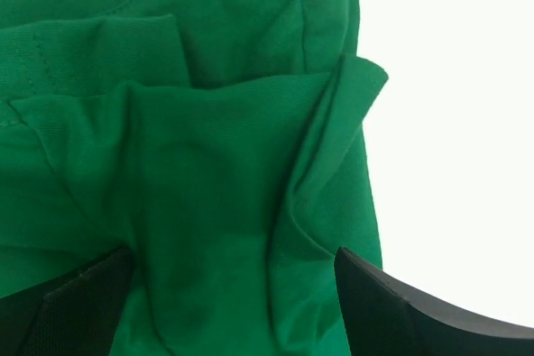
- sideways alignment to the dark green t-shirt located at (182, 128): left 1.8 centimetres
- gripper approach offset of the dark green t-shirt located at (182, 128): 2.8 centimetres
